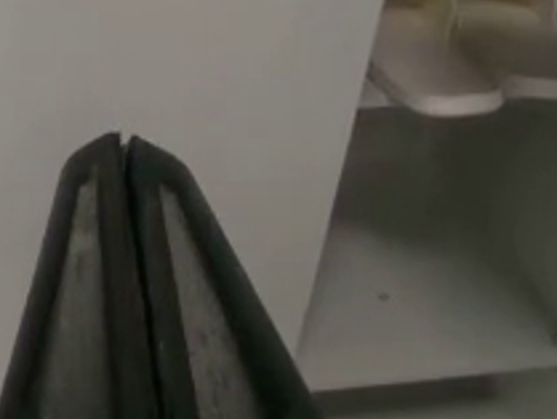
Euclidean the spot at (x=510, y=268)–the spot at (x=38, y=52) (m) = 0.52
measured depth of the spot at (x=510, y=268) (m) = 0.82
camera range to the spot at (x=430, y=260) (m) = 0.81
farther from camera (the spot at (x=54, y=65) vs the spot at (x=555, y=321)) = spot at (x=555, y=321)
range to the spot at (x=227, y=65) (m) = 0.46
